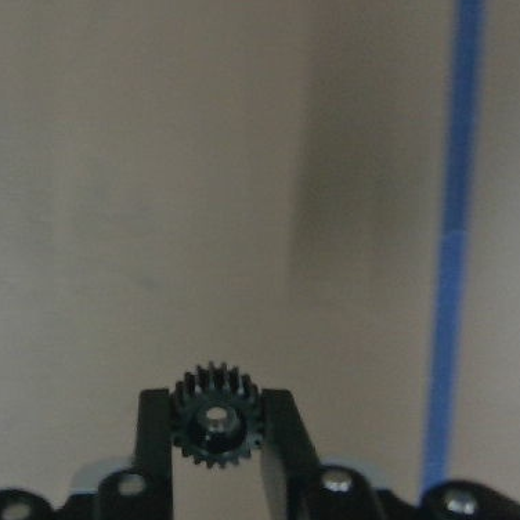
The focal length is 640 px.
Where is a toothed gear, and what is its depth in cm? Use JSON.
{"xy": [227, 423], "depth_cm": 14.2}
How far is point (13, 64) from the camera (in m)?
0.217
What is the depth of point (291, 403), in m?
0.141
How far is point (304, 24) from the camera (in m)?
0.215
